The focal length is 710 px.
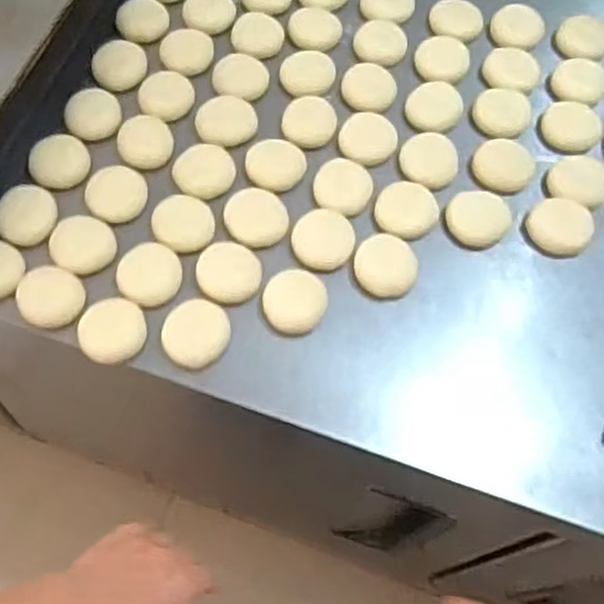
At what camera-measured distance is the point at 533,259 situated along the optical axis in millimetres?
798

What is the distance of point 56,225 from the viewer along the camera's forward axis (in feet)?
2.411

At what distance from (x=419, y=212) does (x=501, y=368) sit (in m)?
0.181

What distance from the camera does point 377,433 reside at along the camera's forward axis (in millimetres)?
688

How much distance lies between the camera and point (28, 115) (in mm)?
772

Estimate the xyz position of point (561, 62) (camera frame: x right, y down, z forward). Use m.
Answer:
(0.315, -0.296, 0.902)

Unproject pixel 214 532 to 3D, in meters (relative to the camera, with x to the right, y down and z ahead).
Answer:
(-0.173, 0.448, 1.399)

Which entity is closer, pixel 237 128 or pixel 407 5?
pixel 237 128

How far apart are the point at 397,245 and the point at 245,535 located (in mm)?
846

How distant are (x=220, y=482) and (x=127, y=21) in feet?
2.566

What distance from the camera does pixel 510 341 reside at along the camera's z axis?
0.752 m

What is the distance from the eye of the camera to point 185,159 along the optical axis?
785 millimetres

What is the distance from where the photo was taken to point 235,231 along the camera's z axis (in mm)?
755

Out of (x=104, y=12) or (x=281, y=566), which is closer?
(x=104, y=12)

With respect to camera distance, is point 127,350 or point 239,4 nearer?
point 127,350

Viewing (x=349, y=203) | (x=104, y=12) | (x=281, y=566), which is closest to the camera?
(x=349, y=203)

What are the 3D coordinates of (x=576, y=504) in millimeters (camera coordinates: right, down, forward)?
(248, 184, 688)

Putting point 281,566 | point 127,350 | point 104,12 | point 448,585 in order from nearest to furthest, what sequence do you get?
1. point 127,350
2. point 104,12
3. point 448,585
4. point 281,566

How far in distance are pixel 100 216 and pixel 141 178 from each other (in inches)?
2.57

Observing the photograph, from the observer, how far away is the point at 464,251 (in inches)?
30.76

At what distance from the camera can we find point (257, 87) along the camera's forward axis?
0.847m

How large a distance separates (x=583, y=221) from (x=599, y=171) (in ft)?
0.267

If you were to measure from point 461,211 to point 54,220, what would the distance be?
0.437 meters
